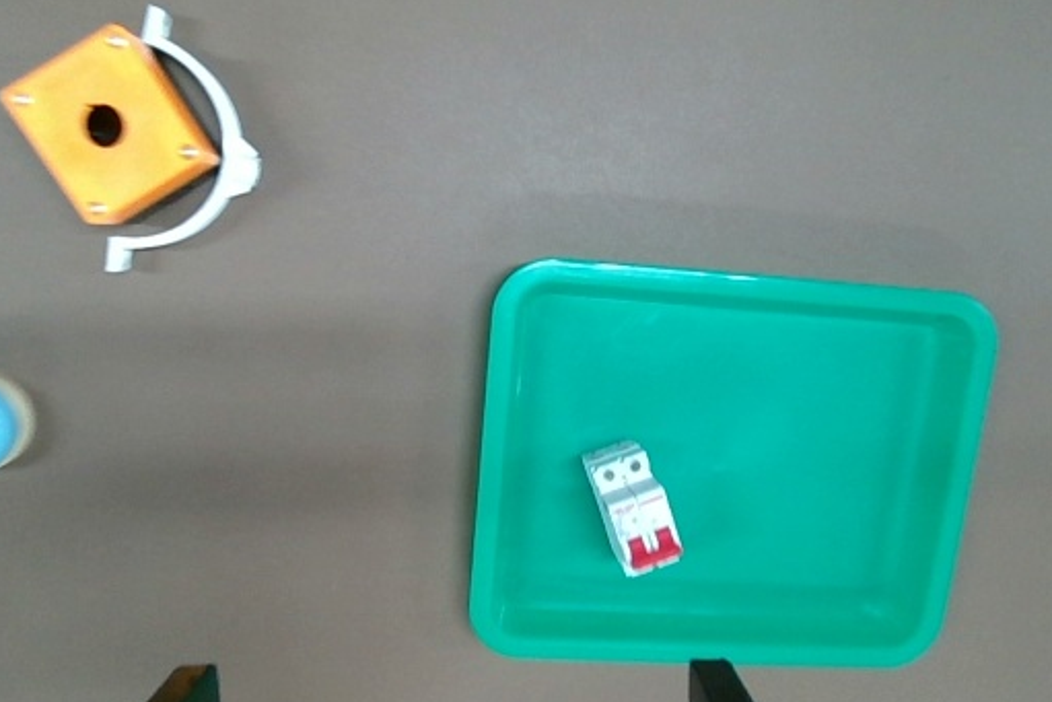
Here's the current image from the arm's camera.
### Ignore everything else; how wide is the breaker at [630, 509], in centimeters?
3.9cm

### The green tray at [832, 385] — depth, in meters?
0.536m

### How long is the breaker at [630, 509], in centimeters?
8.2cm

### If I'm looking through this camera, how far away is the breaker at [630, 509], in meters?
0.475m

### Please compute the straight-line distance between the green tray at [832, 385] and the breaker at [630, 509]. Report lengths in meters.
0.175m

